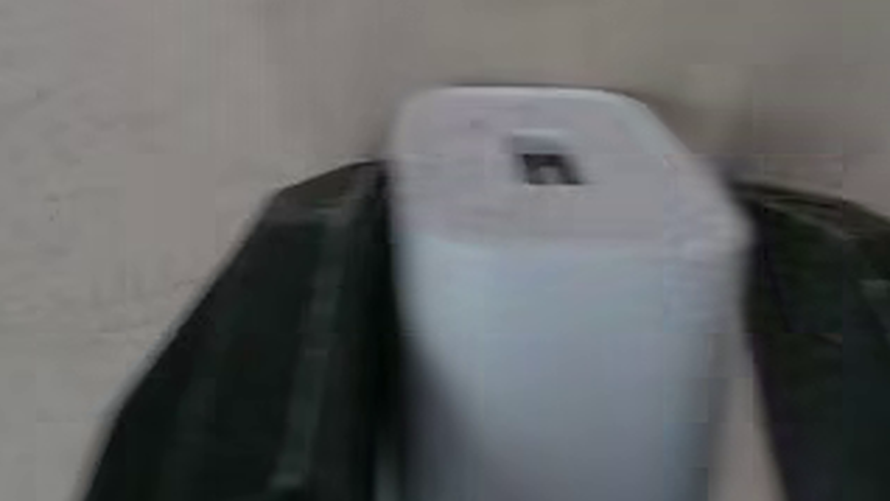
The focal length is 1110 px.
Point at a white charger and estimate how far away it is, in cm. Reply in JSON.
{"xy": [575, 247], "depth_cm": 7.4}
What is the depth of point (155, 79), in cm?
10.1
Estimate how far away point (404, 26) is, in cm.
10.0
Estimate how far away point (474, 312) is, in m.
0.074
